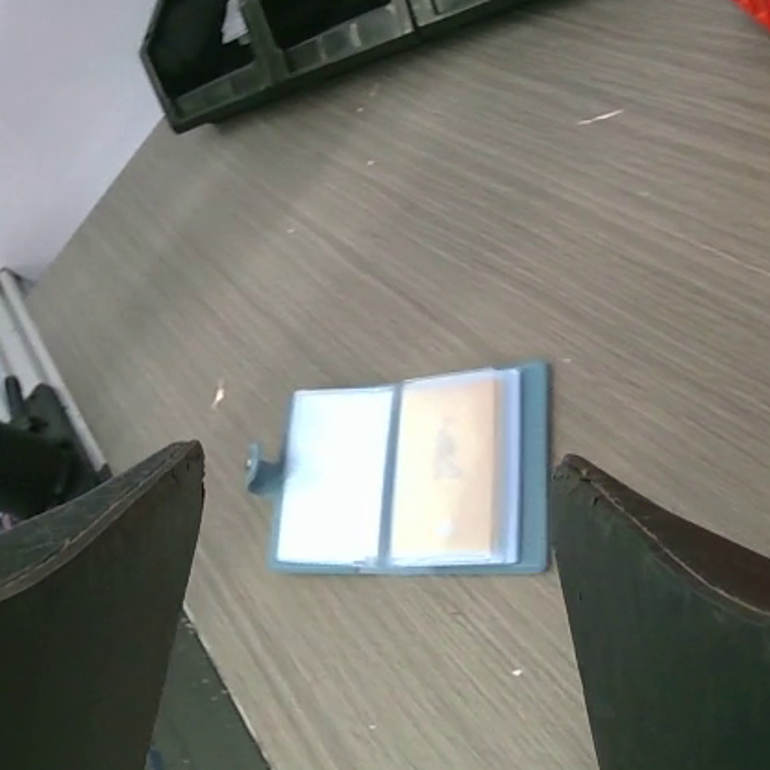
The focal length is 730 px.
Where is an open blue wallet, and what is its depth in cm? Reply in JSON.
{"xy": [341, 476], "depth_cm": 38.2}
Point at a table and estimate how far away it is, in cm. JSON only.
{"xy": [680, 269], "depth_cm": 33.9}
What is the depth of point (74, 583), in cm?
9.0
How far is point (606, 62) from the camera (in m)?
0.41
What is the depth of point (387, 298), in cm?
43.5
